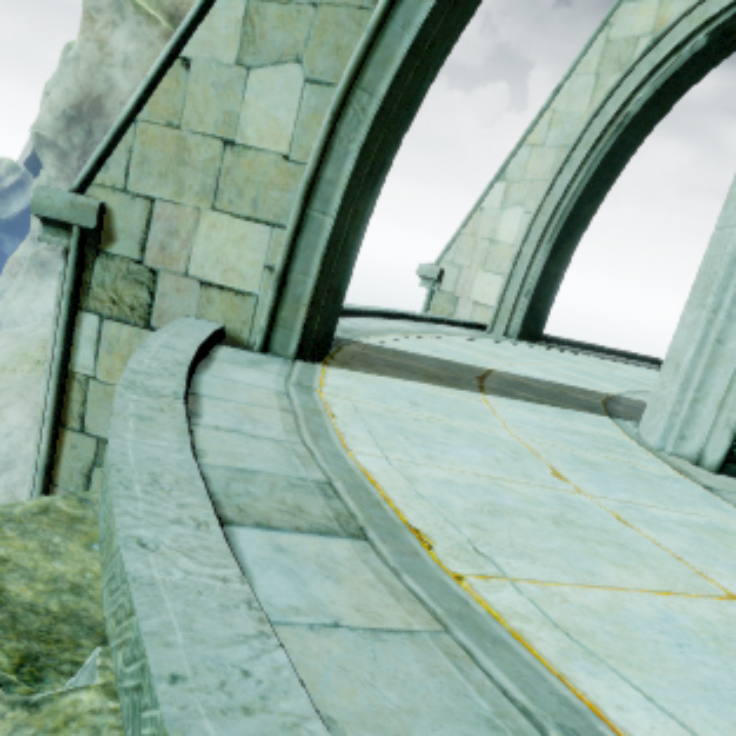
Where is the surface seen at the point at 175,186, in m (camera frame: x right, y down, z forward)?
(-1.21, -1.10, 4.65)

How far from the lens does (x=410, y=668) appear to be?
5.03 ft

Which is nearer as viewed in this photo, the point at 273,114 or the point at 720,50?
the point at 273,114

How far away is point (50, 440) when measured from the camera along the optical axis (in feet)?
16.1

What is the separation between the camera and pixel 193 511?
1.77m

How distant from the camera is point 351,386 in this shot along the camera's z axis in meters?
4.33

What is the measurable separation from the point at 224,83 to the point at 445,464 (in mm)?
2735

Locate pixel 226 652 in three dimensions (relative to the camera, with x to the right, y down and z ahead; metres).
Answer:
(-0.24, 0.49, 1.23)

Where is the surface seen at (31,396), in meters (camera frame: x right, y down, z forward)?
(-16.10, 1.39, 34.17)

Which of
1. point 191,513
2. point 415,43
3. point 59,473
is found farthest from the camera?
point 59,473

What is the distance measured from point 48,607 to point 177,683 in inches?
79.6

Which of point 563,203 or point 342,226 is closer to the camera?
point 342,226

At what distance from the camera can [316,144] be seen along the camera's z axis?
14.6ft

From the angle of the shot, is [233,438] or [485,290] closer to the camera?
[233,438]

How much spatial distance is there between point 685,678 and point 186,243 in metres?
3.74

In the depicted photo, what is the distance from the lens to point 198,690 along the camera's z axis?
43.6 inches

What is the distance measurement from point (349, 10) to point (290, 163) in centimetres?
86

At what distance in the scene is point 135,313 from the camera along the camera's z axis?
4.78 m

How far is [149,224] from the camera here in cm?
470

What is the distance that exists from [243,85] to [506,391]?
2.75 meters

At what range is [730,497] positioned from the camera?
13.2ft

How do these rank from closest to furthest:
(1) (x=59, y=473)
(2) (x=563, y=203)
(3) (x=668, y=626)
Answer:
(3) (x=668, y=626), (1) (x=59, y=473), (2) (x=563, y=203)

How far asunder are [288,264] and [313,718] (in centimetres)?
366
